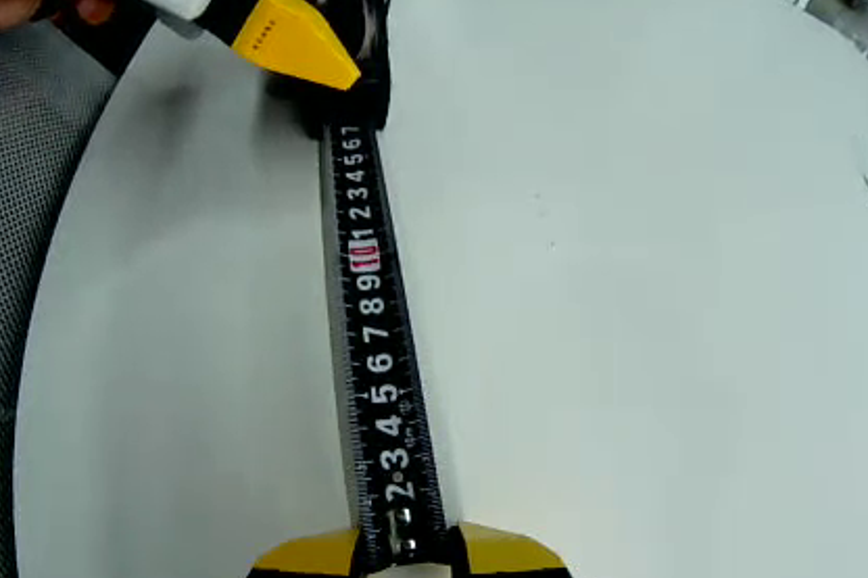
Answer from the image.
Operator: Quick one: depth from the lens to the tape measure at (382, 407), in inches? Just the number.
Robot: 4.9
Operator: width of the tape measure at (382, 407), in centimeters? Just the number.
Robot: 2.3
